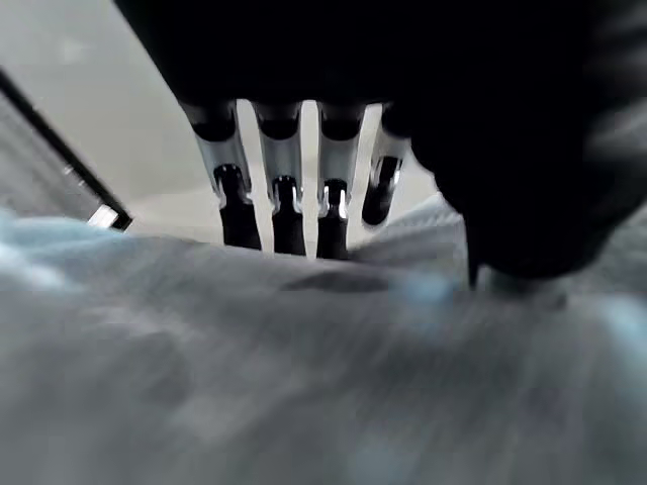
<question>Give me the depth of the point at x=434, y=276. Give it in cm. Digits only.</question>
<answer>10</answer>
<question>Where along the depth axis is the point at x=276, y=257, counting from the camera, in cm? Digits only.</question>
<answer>11</answer>
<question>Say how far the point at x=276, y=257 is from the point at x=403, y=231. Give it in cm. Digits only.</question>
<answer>5</answer>
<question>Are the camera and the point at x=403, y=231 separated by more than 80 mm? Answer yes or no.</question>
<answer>yes</answer>
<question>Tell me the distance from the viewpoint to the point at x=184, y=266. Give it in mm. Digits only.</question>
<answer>102</answer>
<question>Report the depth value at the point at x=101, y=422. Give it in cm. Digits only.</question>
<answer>8</answer>
